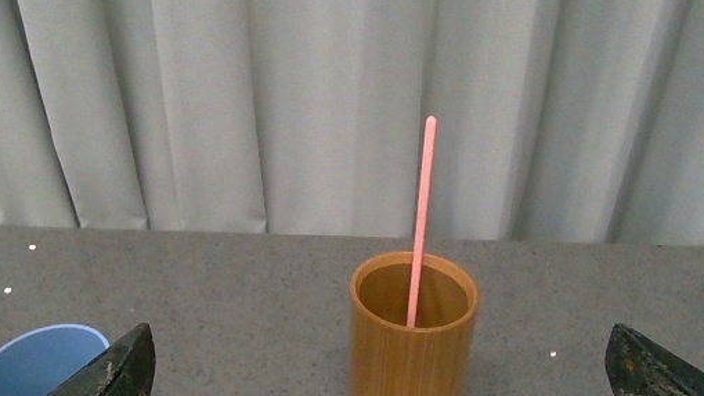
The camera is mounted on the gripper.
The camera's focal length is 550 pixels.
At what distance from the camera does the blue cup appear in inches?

Around 14.1 in

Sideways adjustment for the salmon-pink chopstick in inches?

Right 2.5 in

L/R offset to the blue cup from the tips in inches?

Left 7.6 in

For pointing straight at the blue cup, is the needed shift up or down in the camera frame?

Down

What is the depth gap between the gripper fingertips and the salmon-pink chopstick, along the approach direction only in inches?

Around 11.0 in

